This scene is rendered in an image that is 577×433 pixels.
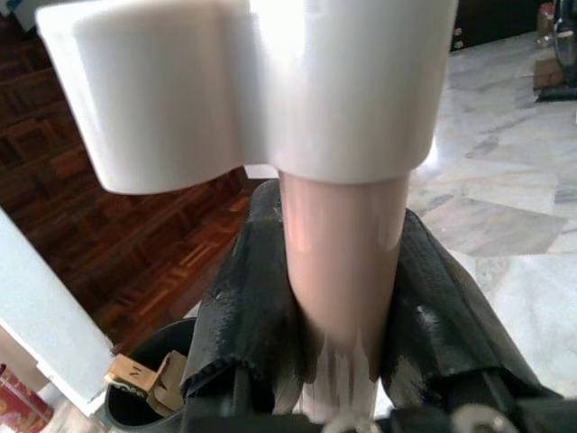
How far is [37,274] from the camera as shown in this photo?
2.925 feet

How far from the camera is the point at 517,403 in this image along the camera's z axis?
6.2 centimetres

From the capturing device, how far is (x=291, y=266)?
6.0cm

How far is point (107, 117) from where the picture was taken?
64 millimetres

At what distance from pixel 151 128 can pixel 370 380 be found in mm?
61

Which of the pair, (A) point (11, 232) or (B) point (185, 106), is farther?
(A) point (11, 232)

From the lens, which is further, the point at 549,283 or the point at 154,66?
the point at 549,283

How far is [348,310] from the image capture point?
57mm

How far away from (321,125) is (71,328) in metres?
1.106

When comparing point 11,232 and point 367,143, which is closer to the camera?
point 367,143

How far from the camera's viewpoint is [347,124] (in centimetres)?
6.0

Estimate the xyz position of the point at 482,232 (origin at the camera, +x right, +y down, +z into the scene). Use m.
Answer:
(0.626, 0.065, 1.178)

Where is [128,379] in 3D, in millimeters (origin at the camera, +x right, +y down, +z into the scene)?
(-351, 364, 788)

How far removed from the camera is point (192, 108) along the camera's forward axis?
0.215 ft

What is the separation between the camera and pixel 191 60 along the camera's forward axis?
2.44 inches

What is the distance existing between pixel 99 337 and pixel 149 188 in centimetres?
111.3

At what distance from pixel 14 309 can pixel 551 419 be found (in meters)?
1.081

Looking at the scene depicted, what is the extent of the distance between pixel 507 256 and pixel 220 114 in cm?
118.7

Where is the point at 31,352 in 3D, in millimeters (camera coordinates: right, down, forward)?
(-648, 350, 907)

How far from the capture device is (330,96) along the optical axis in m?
0.058
